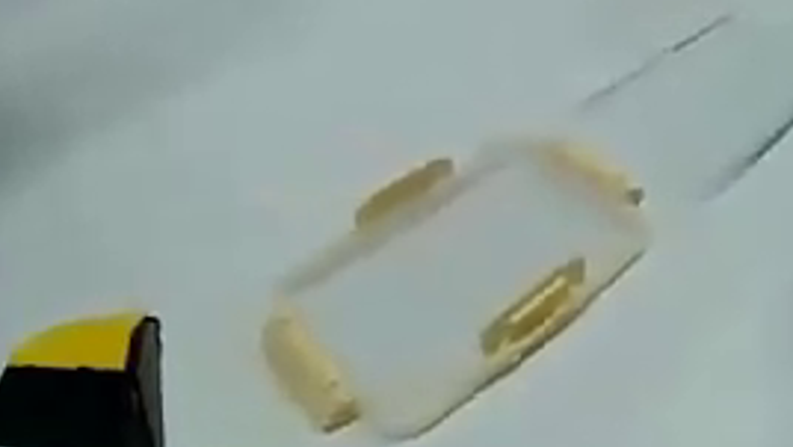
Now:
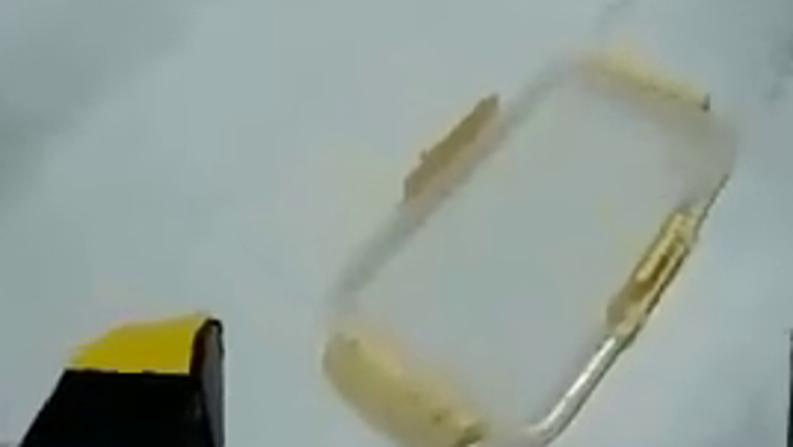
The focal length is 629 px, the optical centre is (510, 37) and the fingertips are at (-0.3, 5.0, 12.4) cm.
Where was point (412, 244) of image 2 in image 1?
[361, 264]
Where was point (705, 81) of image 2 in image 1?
[641, 180]
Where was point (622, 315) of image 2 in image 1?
[496, 347]
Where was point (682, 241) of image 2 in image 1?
[567, 300]
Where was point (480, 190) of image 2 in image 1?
[422, 232]
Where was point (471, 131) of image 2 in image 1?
[422, 184]
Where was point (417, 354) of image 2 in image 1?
[324, 340]
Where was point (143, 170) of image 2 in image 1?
[163, 169]
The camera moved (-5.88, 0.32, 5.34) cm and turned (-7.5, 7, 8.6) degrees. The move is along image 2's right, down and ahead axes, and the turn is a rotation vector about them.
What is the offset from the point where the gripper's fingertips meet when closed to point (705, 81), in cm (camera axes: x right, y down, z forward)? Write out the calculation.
In image 1: (641, 180)
Lens distortion: small
Without the rotation = (641, 180) rotated by (7.5, -7, -8.6) degrees = (574, 79)
Disparity in x = 574 - 705 = -131 px
Pixels from centre = 574 - 510 = 64 px
Depth = (focal length × move right - pixels from centre × move ahead) / disparity = (629 × (-5.88) - 64 × 5.34) / (-131) = (-3698.52 - 341.76) / (-131) = -4040.28 / (-131) = 30.8 cm
Right of the camera ≈ 9.9 cm
Down from the camera ≈ 2.2 cm
From the fingertips = (right, down, depth) - fingertips = (9.9, 2.2, 30.8) - (-0.3, 5.0, 12.4) = (10.2, -2.8, 18.4) cm
If I closed now, would that point be between the fingertips? no
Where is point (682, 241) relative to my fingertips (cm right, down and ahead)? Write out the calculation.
In image 1: (567, 300)
Lens distortion: noticeable, but triangulation still works here
Without the rotation = (567, 300) rotated by (7.5, -7, -8.6) degrees = (520, 201)
Disparity in x = 520 - 682 = -162 px
Pixels from centre = 520 - 510 = 10 px
Depth = (focal length × move right - pixels from centre × move ahead) / disparity = (629 × (-5.88) - 10 × 5.34) / (-162) = (-3698.52 - 53.4) / (-162) = -3751.92 / (-162) = 23.2 cm
Right of the camera ≈ 6.7 cm
Down from the camera ≈ 8.0 cm
From the fingertips = (right, down, depth) - fingertips = (6.7, 8.0, 23.2) - (-0.3, 5.0, 12.4) = (7.0, 3.0, 10.8) cm
If I closed now, would that point be between the fingertips? no
